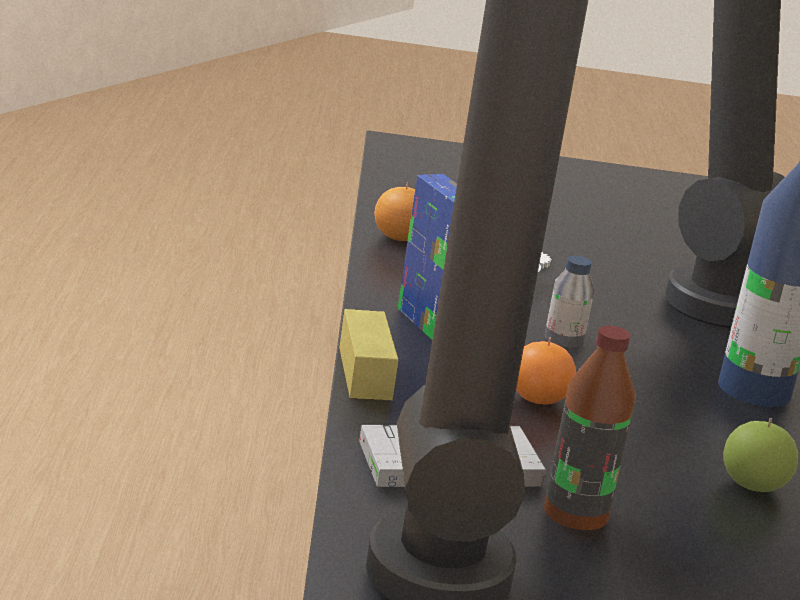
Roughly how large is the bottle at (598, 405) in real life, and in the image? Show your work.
Physical size ≈ 20.3 cm
Edges: (573, 528), (615, 326)
Apparent size = √((615 - 573)² + (528 - 326)²) = 206 px
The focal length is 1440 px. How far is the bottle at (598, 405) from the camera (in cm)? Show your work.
Depth = focal length × physical size / apparent size = 1440 × 20.3 / 206 = 141.9 cm
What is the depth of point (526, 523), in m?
1.38
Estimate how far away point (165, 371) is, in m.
3.06
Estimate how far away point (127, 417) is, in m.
2.86
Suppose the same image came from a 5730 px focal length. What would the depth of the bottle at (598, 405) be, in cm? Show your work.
Depth = focal length × physical size / apparent size = 5730 × 20.3 / 206 = 564.7 cm
